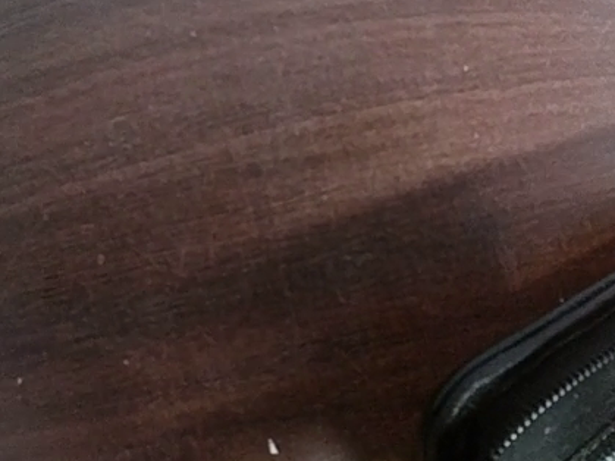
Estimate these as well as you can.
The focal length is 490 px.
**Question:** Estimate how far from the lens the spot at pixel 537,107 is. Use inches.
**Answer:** 6.4 inches.

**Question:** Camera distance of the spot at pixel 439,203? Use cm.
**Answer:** 14.8 centimeters.

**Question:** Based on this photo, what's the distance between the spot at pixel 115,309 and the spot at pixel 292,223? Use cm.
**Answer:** 5.4 centimeters.

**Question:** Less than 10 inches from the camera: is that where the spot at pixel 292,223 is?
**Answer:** Yes.

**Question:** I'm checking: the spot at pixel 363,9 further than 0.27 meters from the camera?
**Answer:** No.

